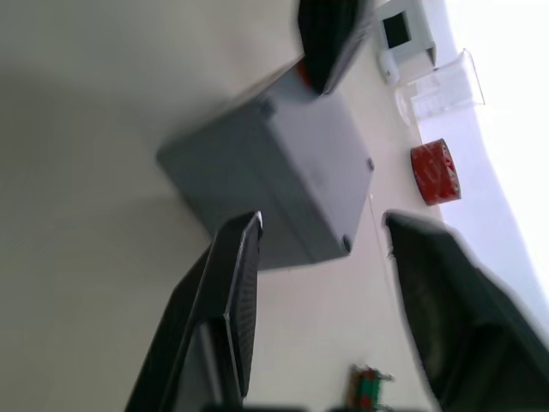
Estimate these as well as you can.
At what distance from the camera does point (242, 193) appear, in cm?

approximately 12.8 centimeters

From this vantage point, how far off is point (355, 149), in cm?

approximately 17.3 centimeters

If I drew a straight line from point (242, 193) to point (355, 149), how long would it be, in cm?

approximately 7.4 centimeters

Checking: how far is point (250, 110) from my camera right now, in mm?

approximately 108 millimeters

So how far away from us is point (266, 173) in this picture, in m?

approximately 0.118 meters

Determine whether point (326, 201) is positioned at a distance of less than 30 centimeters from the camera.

yep

